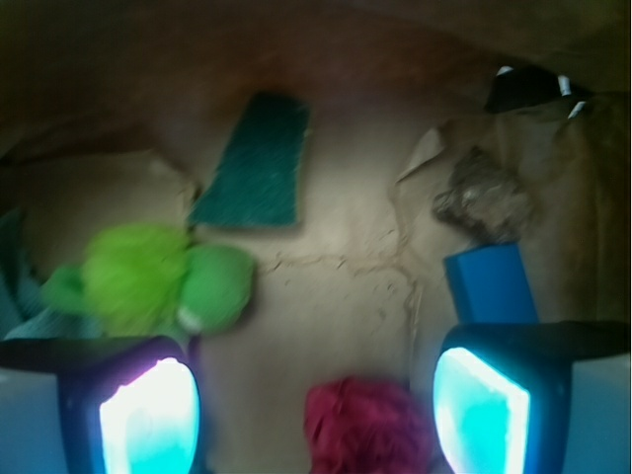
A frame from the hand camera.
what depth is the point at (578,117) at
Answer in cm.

11.9

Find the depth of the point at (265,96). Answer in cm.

12.6

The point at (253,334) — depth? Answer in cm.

14.6

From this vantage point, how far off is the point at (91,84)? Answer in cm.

11.8

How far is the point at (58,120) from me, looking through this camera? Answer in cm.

13.0

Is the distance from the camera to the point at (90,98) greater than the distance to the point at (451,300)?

no

